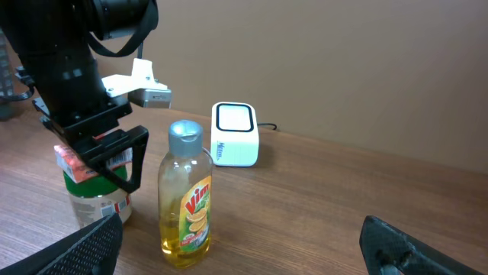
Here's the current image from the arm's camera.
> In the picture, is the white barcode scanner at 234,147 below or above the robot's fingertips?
Above.
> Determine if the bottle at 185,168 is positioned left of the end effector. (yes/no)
Yes.
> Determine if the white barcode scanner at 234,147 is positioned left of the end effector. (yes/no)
Yes.
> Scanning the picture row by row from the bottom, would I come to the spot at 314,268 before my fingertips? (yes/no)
Yes.
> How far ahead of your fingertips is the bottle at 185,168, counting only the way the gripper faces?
12.4 cm.
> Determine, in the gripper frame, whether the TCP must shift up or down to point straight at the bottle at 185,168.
Down.
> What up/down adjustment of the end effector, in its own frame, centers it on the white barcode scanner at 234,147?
13.6 cm down.
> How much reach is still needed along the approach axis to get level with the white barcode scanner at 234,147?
33.4 cm.
